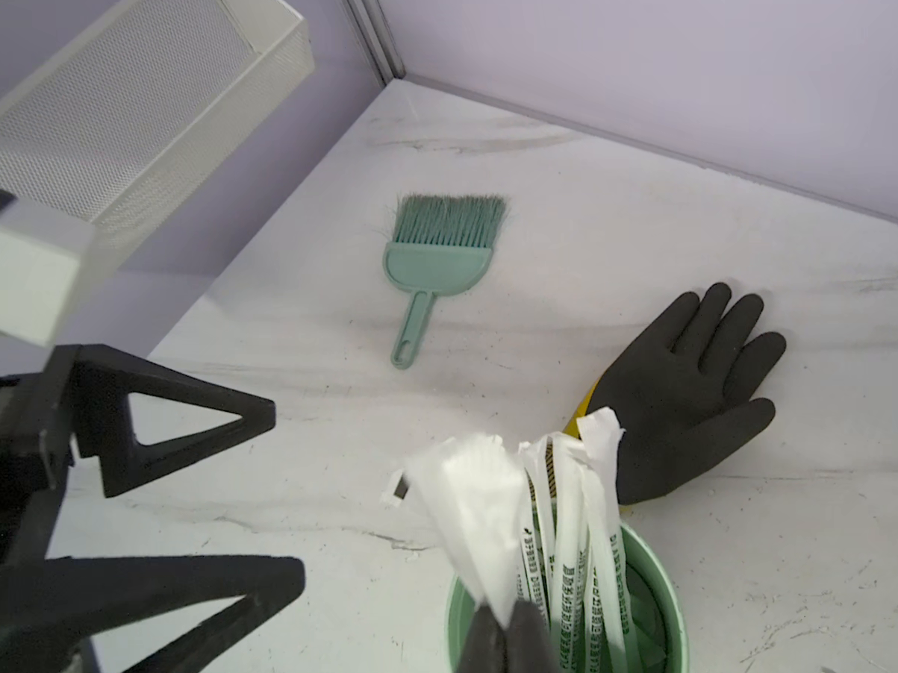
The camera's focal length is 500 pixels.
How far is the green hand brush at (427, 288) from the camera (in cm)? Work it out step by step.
Real size ≈ 18.8 cm
Opposite edges: (404, 367), (455, 197)
Apparent size = √((455 − 404)² + (367 − 197)²) = 177 px
Distance from the camera = focal length × real size / apparent size = 500 × 18.8 / 177 = 53.1 cm
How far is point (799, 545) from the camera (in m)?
0.343
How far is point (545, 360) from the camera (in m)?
0.448
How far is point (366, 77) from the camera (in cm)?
69.4
